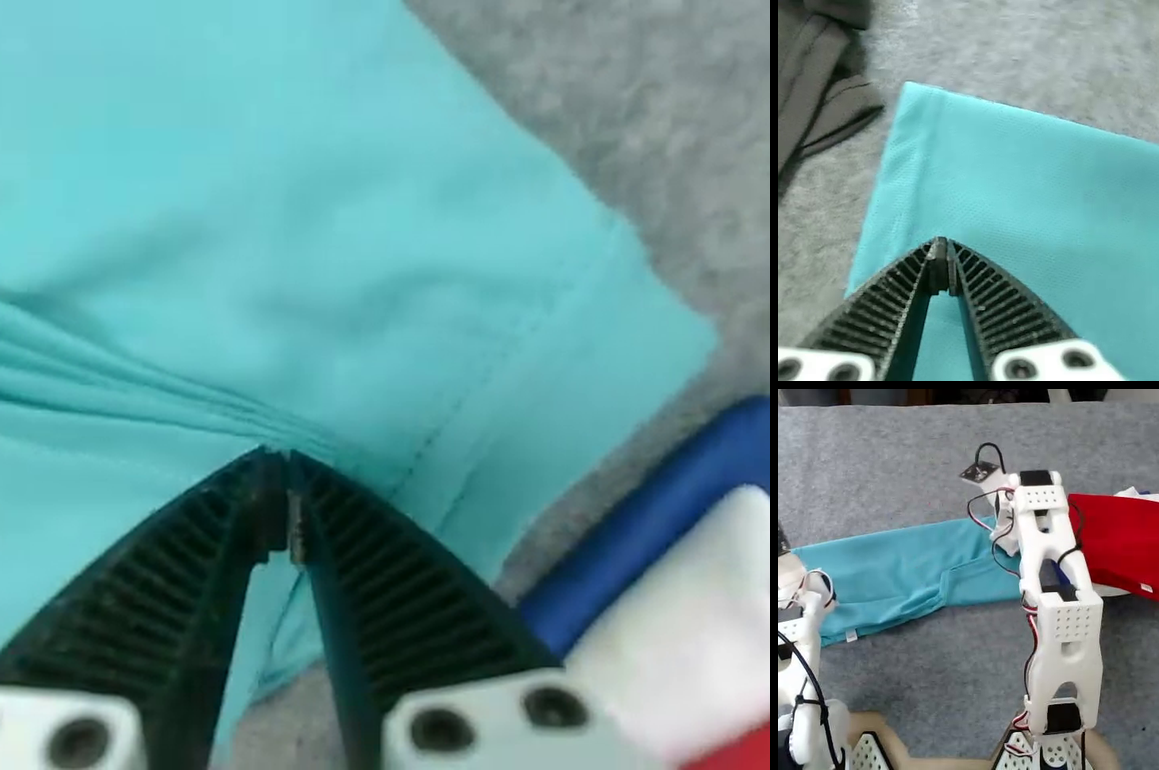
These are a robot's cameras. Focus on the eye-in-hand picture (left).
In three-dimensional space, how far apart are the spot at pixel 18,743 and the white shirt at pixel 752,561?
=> roughly 10.9 cm
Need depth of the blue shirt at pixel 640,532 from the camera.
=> roughly 13.5 cm
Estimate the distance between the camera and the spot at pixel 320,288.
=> roughly 11.7 cm
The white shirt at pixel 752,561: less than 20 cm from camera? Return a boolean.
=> true
